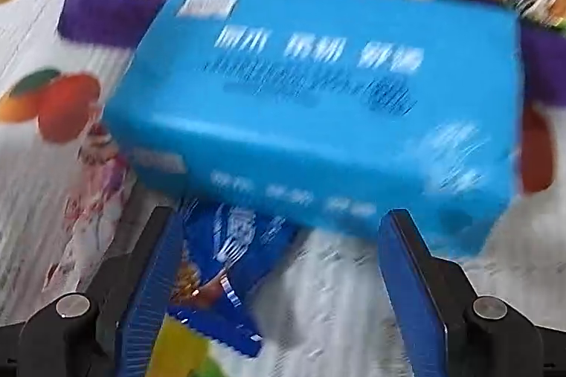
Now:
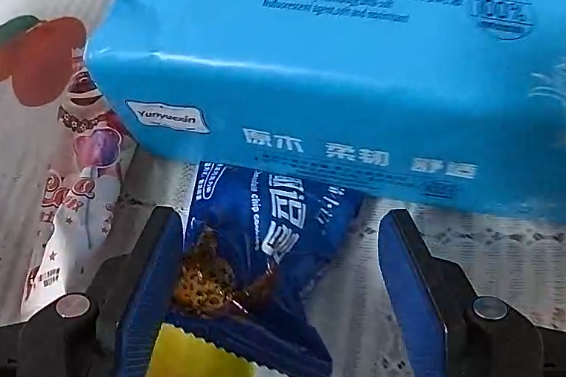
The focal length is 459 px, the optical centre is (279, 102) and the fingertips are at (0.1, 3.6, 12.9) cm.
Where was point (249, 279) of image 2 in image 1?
[208, 279]
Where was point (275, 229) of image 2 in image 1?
[228, 244]
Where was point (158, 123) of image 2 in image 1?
[152, 164]
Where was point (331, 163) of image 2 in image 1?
[273, 199]
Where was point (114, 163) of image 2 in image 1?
[120, 191]
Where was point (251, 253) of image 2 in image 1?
[210, 260]
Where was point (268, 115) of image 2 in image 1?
[229, 163]
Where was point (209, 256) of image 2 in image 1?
[183, 260]
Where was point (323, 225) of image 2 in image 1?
[267, 244]
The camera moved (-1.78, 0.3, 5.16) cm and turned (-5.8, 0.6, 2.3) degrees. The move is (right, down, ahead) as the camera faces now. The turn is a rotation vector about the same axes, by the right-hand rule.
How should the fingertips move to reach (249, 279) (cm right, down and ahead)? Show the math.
Same point in image 1: (208, 279)
Lens distortion: too large to triangulate
Depth ≈ 11.5 cm
Right of the camera ≈ -0.8 cm
Down from the camera ≈ 4.7 cm
From the fingertips = (right, down, depth) − fingertips = (-0.8, 4.7, 11.5) − (0.1, 3.6, 12.9) = (-0.9, 1.1, -1.4) cm
Is that point where the fingertips would close? yes
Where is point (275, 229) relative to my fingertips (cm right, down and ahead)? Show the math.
Same point in image 1: (228, 244)
Lens distortion: small
With the camera's turn undone = (228, 244) rotated by (5.8, -0.6, -2.3) degrees = (229, 197)
Parallax in x = 229 − 275 = -46 px
Pixels from centre = 229 − 279 = -50 px
Depth = (focal length × move right − pixels from centre × move ahead) / parallax = (459 × (-1.78) − (-50) × 5.16) / (-46) = (-817.02 − (-258)) / (-46) = -559.02 / (-46) = 12.2 cm
Right of the camera = (x − centre x) × depth / focal length = (275 − 279) × 12.2 / 459 = -0.1 cm
Down from the camera = (y − centre y) × depth / focal length = (229 − 102) × 12.2 / 459 = 3.4 cm
From the fingertips = (right, down, depth) − fingertips = (-0.1, 3.4, 12.2) − (0.1, 3.6, 12.9) = (-0.2, -0.2, -0.7) cm
Is that point where the fingertips would close? yes
